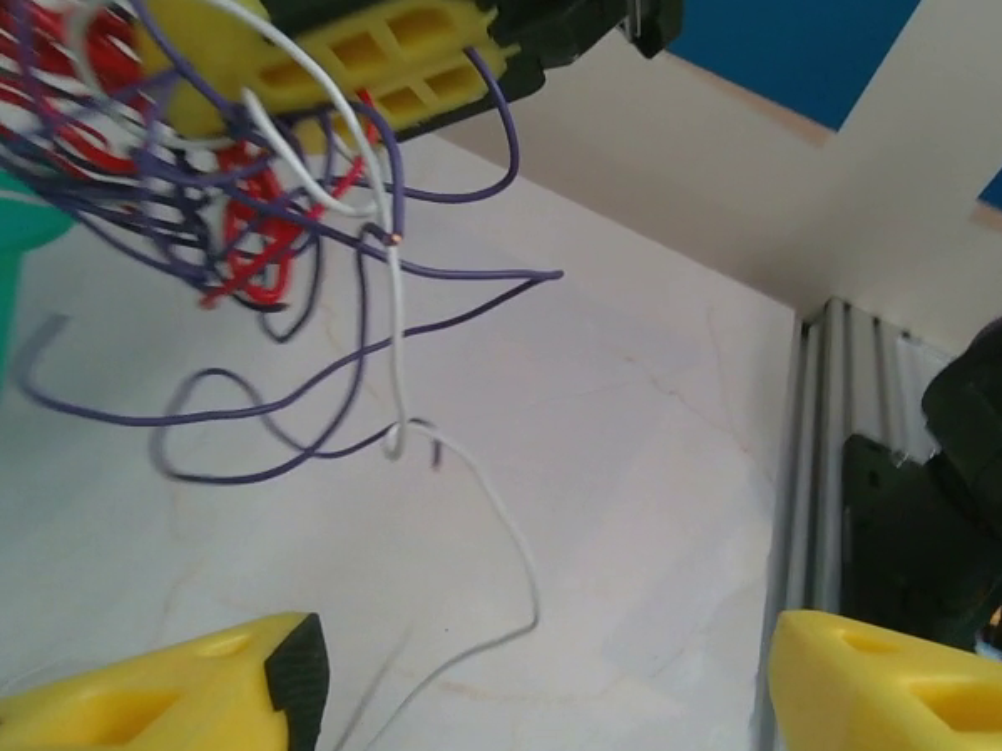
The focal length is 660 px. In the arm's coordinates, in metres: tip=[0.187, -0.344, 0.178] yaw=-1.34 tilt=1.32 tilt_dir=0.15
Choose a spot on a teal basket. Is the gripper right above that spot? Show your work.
Teal basket: at (30, 224)
Going straight down, the gripper lands: below the image
Gap right in the image: about -0.151 m
Gap up in the image: about 0.138 m
Image right, in the arm's axes = (cos(yaw), sin(yaw)) = (cos(-1.34), sin(-1.34)) = (0.229, -0.973)
Image up, in the arm's axes = (-sin(yaw), cos(yaw)) = (0.973, 0.229)
Move = gap right * image right + gap up * image up = -0.151 * (0.229, -0.973) + 0.138 * (0.973, 0.229) = (0.100, 0.179) m
Target = tip + move = (0.187, -0.344) + (0.100, 0.179) = (0.287, -0.165) m
Length of the move = sqrt(0.100^2 + 0.179^2) = 0.205 m
Lined up (within 0.02 m)? 0.205 >= 0.02, so no
